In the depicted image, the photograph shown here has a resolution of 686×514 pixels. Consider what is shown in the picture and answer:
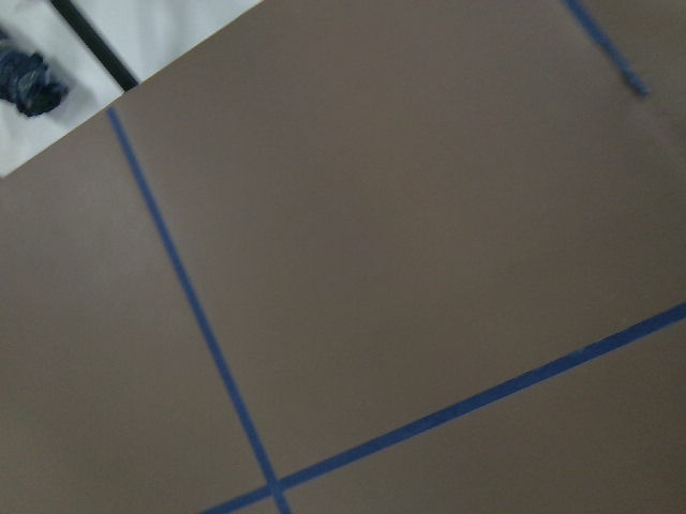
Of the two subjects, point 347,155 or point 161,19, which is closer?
point 347,155

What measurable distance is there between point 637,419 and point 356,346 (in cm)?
20.6

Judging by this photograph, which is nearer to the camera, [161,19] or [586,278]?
[586,278]

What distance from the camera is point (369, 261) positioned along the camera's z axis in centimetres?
40.7

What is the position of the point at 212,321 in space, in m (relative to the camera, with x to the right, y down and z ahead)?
(-0.115, 0.055, 0.440)

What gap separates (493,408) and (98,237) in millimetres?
389

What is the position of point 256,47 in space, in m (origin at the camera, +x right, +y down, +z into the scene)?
(-0.079, -0.192, 0.451)

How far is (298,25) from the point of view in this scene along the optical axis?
0.44 m

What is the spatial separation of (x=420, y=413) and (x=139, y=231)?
302mm

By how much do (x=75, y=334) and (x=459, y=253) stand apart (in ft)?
1.21

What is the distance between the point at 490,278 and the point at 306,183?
0.562 ft

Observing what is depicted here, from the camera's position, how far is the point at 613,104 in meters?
0.37

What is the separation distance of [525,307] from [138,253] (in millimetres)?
343

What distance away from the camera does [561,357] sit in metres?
0.36

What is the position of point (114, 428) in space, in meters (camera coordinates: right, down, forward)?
(-0.211, 0.156, 0.458)

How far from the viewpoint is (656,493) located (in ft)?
1.11

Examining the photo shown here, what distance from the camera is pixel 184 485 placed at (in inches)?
17.11

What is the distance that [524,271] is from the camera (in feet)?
1.23

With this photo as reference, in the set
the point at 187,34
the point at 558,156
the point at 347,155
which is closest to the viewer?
the point at 558,156

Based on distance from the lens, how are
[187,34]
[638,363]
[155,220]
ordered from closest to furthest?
[638,363], [155,220], [187,34]

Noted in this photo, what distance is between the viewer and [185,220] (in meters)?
0.46

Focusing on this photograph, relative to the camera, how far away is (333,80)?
1.403 ft
